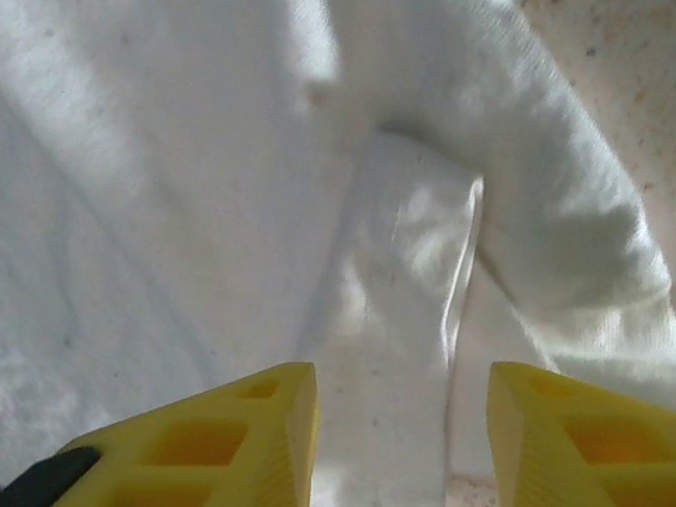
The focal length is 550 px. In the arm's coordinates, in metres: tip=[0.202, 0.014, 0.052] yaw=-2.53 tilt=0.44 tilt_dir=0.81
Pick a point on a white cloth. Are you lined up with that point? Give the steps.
White cloth: pixel (400, 264)
Where the gripper would land: (470, 264)
Gap right in the image ≈ -0.015 m
Gap up in the image ≈ -0.004 m
Image right, in the arm's axes = (cos(yaw), sin(yaw)) = (cos(-2.53), sin(-2.53)) = (-0.819, -0.574)
Image up, in the arm's axes = (-sin(yaw), cos(yaw)) = (0.574, -0.819)
Move = gap right × image right + gap up × image up = -0.015 × (-0.819, -0.574) + (-0.004) × (0.574, -0.819) = (0.010, 0.012) m
New position = tip + move = (0.202, 0.014) + (0.010, 0.012) = (0.212, 0.026) m
Distance to move = √(0.010² + 0.012²) = 0.016 m
Lined up (within 0.02 m)? 0.016 < 0.02, so yes
